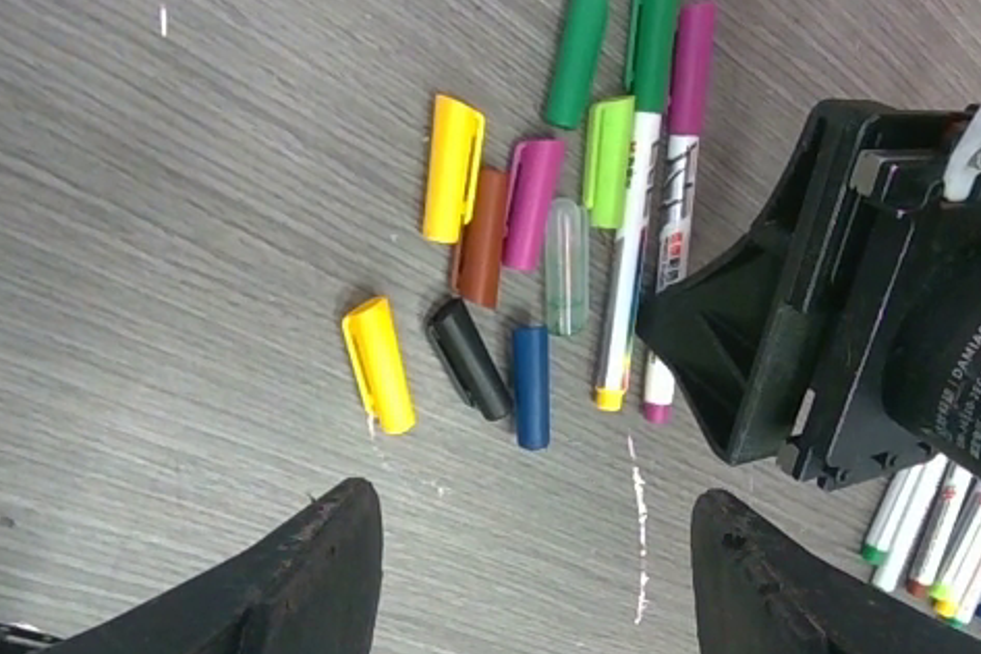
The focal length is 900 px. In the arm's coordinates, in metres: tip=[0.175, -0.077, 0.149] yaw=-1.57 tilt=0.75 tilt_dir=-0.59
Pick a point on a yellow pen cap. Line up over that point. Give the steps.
Yellow pen cap: at (368, 327)
Spot straight below the gripper: (322, 348)
Error right in the image ≈ 0.011 m
Error up in the image ≈ 0.007 m
Image right, in the arm's axes = (cos(yaw), sin(yaw)) = (cos(-1.57), sin(-1.57)) = (0.001, -1.000)
Image up, in the arm's axes = (-sin(yaw), cos(yaw)) = (1.000, 0.001)
Move = error right · image right + error up · image up = 0.011 · (0.001, -1.000) + 0.007 · (1.000, 0.001) = (0.007, -0.011) m
Goal = tip + move = (0.175, -0.077) + (0.007, -0.011) = (0.182, -0.088) m
Distance to move = √(0.007² + (-0.011)²) = 0.013 m
Lined up to begin with (within 0.02 m)? 0.013 < 0.02, so yes
